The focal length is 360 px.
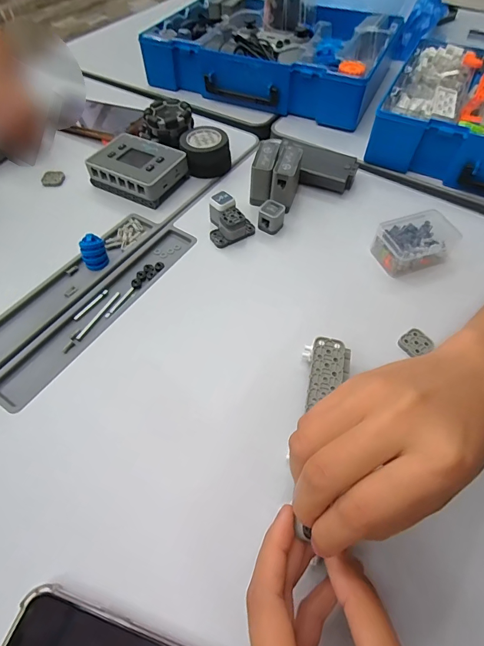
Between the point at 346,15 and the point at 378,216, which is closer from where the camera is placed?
the point at 378,216

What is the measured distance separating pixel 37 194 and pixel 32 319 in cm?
19.3

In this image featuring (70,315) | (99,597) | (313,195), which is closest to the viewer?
(99,597)

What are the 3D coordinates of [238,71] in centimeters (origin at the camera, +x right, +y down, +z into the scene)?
(-0.6, -36.9, 53.6)

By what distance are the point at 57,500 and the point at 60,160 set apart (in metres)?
0.428

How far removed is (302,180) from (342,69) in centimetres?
17.2

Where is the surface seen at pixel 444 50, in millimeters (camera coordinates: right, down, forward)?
(297, -398, 534)

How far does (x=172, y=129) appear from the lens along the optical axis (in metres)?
0.462

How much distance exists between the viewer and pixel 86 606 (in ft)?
0.722

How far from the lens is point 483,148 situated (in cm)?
41.4

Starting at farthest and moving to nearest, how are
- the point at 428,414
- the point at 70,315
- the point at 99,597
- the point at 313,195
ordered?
1. the point at 313,195
2. the point at 70,315
3. the point at 99,597
4. the point at 428,414

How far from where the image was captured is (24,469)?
0.273 m

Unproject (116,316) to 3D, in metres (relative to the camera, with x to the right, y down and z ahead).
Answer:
(-0.120, -0.006, 0.349)

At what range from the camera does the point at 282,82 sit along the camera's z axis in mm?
520

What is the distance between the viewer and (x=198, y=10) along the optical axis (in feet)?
2.139

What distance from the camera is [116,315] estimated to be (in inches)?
13.81

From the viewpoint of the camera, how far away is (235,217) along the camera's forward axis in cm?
38.8

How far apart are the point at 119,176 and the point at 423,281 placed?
35.6 cm

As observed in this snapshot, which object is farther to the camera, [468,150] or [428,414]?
[468,150]

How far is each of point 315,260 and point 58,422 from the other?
0.955ft

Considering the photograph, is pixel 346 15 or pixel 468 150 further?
pixel 346 15

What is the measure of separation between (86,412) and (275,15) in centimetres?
70.3

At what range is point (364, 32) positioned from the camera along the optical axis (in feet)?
1.901
